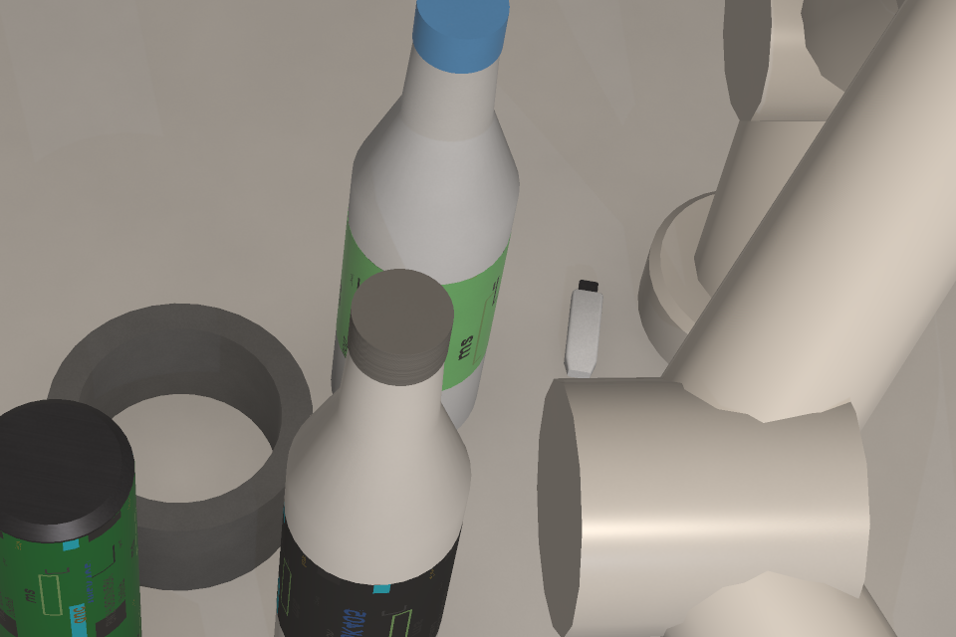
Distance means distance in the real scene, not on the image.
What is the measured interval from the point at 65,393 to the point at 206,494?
0.073m

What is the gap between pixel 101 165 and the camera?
935 mm

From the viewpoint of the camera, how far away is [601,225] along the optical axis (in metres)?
0.946

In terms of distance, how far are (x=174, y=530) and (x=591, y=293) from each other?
0.723ft

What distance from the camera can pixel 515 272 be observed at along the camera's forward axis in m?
0.928

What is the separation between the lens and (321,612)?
737mm

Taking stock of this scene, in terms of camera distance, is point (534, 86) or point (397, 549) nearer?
point (397, 549)

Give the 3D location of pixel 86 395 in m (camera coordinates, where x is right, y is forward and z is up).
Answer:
(-0.148, 0.826, -0.029)

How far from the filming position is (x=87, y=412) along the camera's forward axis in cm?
71.3

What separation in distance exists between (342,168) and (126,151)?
0.093 metres

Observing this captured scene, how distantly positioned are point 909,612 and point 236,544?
0.870 ft

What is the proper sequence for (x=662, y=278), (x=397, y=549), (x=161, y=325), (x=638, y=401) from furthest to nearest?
(x=662, y=278) → (x=161, y=325) → (x=397, y=549) → (x=638, y=401)

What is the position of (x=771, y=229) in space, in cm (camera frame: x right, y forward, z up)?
(7.6, 56.3, 2.3)

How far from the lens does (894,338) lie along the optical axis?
21.79 inches

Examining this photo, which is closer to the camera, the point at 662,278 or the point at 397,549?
the point at 397,549

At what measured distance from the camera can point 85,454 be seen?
0.704m

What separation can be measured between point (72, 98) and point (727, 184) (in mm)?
298

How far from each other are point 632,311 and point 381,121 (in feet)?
0.662

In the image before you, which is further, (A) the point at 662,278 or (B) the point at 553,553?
(A) the point at 662,278

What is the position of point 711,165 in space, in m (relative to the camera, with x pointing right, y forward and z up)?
(0.104, 0.971, 0.068)

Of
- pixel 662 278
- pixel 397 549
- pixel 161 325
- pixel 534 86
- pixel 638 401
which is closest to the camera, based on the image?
pixel 638 401

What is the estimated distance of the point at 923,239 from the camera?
551 mm

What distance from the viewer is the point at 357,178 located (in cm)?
76.8
